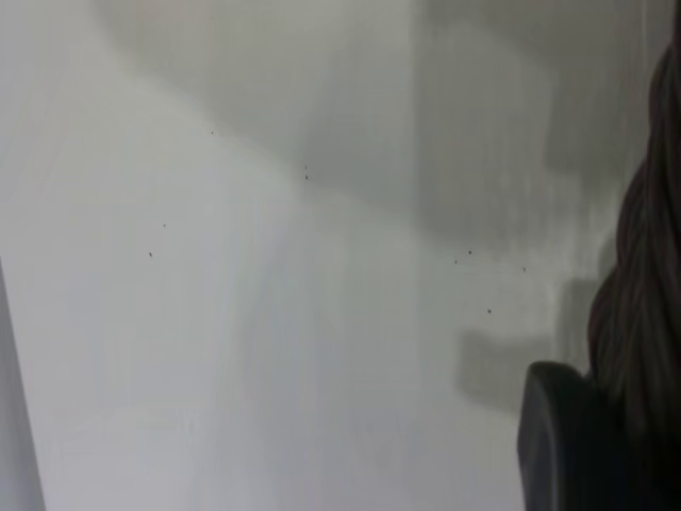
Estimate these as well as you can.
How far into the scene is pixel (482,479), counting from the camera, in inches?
8.9 in
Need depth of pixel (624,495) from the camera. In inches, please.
3.3 in
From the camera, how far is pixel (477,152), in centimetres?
20.8 cm
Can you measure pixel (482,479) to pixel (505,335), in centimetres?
5.3 cm
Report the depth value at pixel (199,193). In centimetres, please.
26.4 cm
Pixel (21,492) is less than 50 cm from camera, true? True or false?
true
